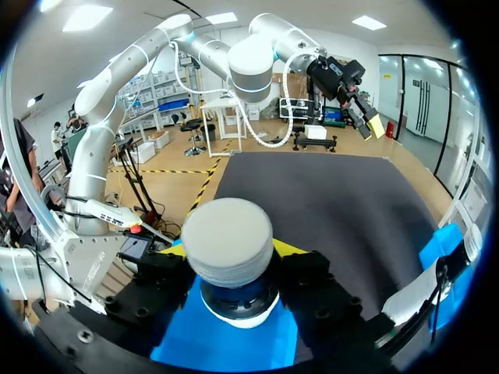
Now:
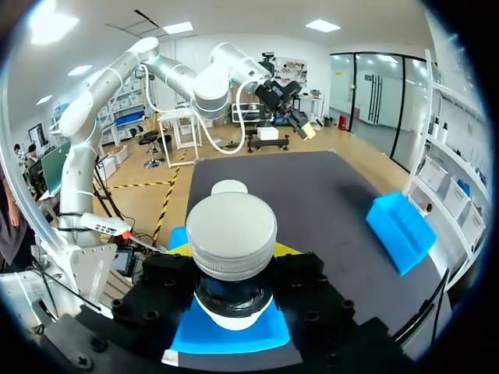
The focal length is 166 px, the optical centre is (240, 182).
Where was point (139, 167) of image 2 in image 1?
[179, 153]
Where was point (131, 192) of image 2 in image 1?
[166, 178]
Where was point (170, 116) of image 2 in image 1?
[214, 105]
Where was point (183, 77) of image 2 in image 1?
[218, 52]
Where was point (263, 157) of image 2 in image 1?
[308, 155]
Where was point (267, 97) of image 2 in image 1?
[324, 76]
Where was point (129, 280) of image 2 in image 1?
hidden
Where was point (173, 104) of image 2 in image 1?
[219, 94]
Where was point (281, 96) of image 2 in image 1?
[341, 76]
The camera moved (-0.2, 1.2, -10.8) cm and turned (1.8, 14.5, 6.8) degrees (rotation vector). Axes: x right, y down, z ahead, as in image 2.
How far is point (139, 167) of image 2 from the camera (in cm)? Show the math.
Same point in image 1: (179, 153)
Lens distortion: too large to triangulate
Depth by eye ≈ 222.9 cm
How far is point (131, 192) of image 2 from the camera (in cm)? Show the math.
Same point in image 1: (166, 178)
Lens distortion: too large to triangulate
Depth by eye ≈ 170.9 cm
